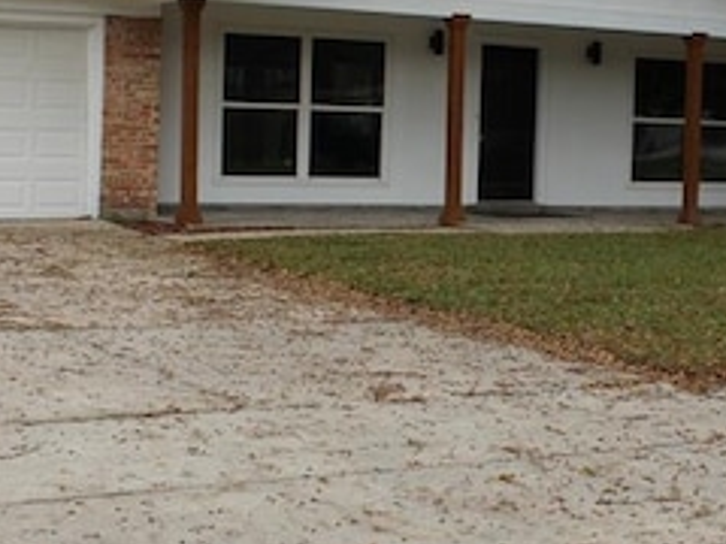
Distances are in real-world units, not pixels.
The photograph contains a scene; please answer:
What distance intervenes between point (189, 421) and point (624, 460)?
207 centimetres

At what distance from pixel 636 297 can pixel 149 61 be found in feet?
24.2

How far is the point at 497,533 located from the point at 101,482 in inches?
64.8

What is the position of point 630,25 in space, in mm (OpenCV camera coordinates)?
(3083, -2853, 18534)

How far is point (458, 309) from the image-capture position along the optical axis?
11.5 m

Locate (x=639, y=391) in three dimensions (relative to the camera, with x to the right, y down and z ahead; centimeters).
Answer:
(152, 66, 886)

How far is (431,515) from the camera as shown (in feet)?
20.8

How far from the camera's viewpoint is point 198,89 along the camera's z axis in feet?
56.3

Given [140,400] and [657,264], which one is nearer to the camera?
[140,400]

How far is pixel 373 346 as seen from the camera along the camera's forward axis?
33.4 ft

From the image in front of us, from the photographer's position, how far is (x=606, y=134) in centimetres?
2081

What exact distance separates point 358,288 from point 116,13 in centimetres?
608

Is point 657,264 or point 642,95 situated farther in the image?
point 642,95

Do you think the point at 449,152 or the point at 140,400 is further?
the point at 449,152

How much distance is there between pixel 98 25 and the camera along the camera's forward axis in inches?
684

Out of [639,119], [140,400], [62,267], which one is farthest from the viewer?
[639,119]

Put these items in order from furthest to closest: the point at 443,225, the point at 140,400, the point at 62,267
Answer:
1. the point at 443,225
2. the point at 62,267
3. the point at 140,400

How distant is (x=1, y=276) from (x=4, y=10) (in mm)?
4974

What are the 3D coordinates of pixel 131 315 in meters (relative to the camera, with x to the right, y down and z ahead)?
(-1.53, 0.29, 11.15)

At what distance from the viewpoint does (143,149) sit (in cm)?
1750

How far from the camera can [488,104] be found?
66.5 ft

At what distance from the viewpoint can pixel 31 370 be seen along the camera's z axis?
904 centimetres

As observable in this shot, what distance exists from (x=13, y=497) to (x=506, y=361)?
398 centimetres
